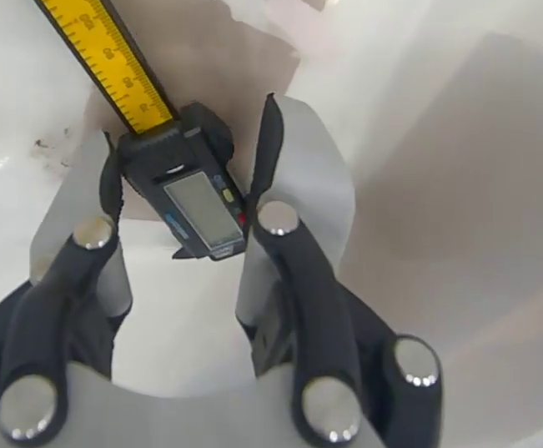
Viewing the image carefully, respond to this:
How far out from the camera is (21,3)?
8.2cm

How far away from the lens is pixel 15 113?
0.106 meters

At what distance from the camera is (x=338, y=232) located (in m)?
0.101

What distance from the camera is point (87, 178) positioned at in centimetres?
9.8

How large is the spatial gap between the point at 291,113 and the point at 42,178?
8.9 cm

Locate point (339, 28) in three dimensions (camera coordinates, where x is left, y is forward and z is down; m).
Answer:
(-0.021, 0.113, -0.055)

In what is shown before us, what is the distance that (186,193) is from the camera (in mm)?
128

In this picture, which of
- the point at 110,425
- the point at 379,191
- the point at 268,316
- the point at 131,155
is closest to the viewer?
the point at 110,425

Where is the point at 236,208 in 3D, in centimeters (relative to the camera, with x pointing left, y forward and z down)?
(1.2, 13.8, -0.5)

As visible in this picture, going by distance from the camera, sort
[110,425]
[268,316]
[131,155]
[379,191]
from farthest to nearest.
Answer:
1. [379,191]
2. [131,155]
3. [268,316]
4. [110,425]

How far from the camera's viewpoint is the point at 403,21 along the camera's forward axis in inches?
4.57

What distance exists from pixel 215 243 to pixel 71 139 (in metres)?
0.063

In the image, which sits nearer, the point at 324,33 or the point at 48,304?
the point at 48,304

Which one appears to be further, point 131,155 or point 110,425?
point 131,155

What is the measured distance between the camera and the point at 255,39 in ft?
0.355

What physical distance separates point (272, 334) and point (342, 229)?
31 mm

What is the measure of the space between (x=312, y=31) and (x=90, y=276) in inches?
3.45

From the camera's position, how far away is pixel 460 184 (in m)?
0.135

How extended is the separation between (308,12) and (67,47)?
2.66 inches

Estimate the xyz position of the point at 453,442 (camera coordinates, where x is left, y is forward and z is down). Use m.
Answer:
(-0.047, 0.126, 0.057)

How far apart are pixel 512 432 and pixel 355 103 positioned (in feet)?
0.309

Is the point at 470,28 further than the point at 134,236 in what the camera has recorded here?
No

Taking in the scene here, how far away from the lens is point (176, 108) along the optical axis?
0.118 metres
